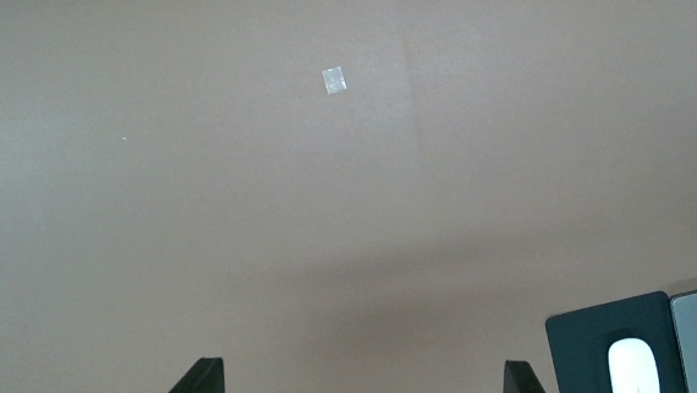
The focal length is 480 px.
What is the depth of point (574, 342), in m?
0.613
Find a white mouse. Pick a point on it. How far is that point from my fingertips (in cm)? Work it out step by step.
Where the fingertips would meet: at (365, 370), depth ≈ 16.4 cm
White mouse: at (631, 360), depth ≈ 60.6 cm
Forward = object depth - fingertip depth = 60.6 - 16.4 = 44.2 cm
Right of the fingertips ≈ 31.5 cm
Down from the fingertips ≈ 15.6 cm
Total distance = √(forward² + right² + down²) = √(44.2² + 31.5² + 15.6²) = 56.5 cm
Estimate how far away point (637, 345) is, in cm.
60.5
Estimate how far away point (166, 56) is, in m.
0.591
